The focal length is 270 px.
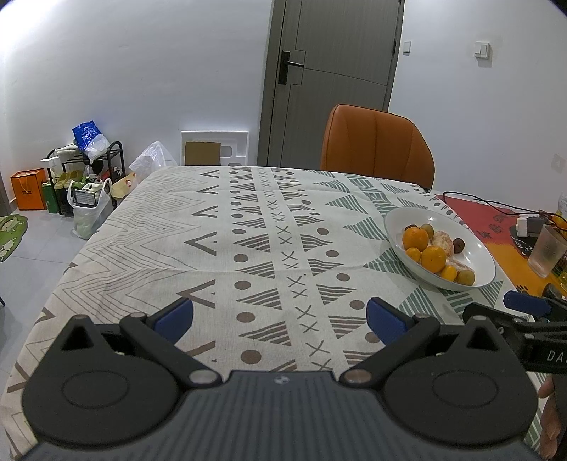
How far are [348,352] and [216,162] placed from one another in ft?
5.589

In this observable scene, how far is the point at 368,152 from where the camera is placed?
34.73 inches

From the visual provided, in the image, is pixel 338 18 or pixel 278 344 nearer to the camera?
pixel 278 344

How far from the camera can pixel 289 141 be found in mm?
1768

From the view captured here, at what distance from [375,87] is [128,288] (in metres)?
1.934

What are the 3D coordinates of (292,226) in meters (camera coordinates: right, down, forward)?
(0.017, -0.016, 0.398)

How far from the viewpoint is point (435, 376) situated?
5.3 centimetres

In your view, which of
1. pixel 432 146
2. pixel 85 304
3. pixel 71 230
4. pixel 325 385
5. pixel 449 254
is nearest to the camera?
pixel 325 385

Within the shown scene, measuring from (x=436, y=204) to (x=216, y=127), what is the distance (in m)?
1.521

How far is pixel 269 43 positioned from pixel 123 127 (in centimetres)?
116.8

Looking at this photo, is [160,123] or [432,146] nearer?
[432,146]

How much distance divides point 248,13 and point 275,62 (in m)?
0.408

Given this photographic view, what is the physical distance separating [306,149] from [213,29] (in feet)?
3.551

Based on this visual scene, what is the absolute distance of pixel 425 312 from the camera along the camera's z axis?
0.945ft

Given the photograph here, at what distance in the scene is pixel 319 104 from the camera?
5.362ft

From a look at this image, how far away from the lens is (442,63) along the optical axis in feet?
3.374

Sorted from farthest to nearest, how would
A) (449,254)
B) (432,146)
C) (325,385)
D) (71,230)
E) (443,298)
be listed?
(71,230), (432,146), (449,254), (443,298), (325,385)

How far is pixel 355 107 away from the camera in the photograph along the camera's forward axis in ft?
2.764

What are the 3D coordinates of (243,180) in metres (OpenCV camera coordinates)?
(-0.079, -0.119, 0.541)

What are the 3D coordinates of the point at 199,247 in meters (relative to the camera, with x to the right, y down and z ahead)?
(-0.109, 0.014, 0.340)

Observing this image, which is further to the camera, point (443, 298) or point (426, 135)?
point (426, 135)

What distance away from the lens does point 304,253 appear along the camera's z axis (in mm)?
365

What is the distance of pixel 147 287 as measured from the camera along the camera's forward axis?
0.273 meters
